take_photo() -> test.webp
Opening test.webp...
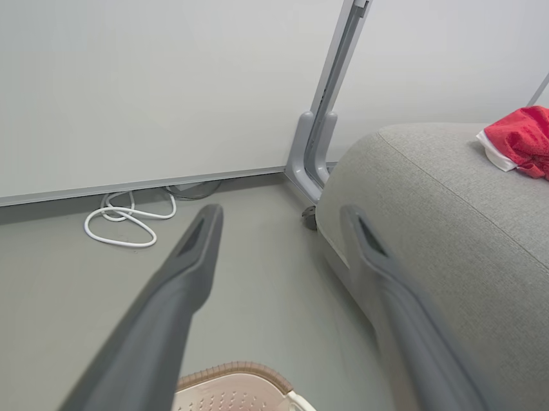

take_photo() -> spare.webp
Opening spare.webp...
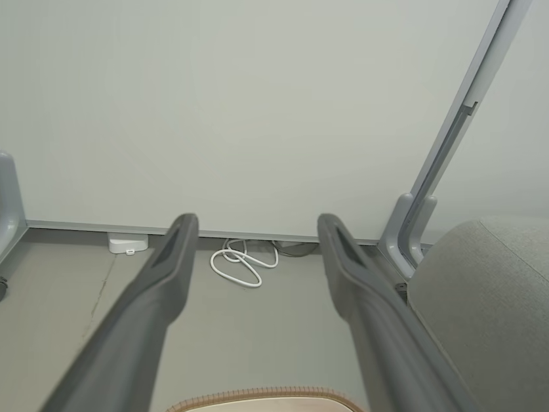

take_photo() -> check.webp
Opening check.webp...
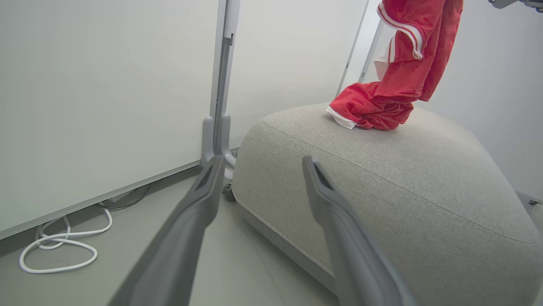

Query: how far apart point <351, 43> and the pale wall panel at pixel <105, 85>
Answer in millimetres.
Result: 1309 millimetres
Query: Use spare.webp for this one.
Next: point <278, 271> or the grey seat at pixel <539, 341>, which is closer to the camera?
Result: Looks like the grey seat at pixel <539, 341>.
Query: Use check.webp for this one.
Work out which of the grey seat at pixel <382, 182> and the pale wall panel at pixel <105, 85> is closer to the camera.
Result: Going with the grey seat.
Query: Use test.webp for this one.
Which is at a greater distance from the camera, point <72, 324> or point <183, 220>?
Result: That's point <183, 220>.
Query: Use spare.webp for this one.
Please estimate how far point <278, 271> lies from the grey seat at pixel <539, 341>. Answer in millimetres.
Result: They're about 551 millimetres apart.
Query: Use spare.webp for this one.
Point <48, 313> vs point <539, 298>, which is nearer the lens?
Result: point <539, 298>
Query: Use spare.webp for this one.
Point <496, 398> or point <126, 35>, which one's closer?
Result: Point <496, 398>.
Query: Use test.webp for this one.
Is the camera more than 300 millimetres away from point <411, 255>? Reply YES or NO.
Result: YES
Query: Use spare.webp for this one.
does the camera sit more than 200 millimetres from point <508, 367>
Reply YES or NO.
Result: YES
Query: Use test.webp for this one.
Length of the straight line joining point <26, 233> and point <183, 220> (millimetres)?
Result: Close to 292 millimetres.
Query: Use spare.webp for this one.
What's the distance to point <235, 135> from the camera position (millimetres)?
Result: 689 millimetres or so.
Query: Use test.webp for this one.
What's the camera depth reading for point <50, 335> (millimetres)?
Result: Approximately 490 millimetres.
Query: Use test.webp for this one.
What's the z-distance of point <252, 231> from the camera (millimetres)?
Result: Somewhere near 748 millimetres.
